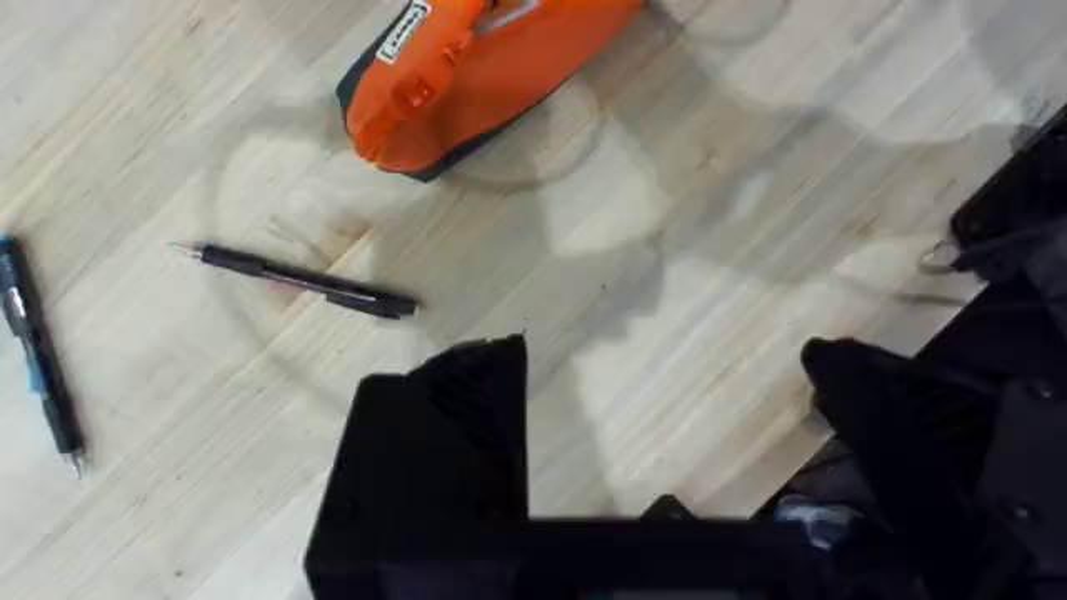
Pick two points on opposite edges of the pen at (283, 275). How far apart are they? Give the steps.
Actual size ≈ 14.8 cm
Opposite edges: (172, 244), (414, 313)
Size in pixels = sqrt((414 - 172)^2 + (313 - 244)^2) = 252 px
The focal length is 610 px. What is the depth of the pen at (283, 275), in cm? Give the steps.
Depth = focal length * actual size / size in pixels = 610 * 14.8 / 252 = 35.8 cm
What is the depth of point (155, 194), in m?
0.354
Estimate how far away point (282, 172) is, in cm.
36.6
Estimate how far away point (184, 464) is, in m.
0.385
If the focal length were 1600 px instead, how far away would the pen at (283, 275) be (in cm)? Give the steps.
Depth = focal length * actual size / size in pixels = 1600 * 14.8 / 252 = 94.0 cm
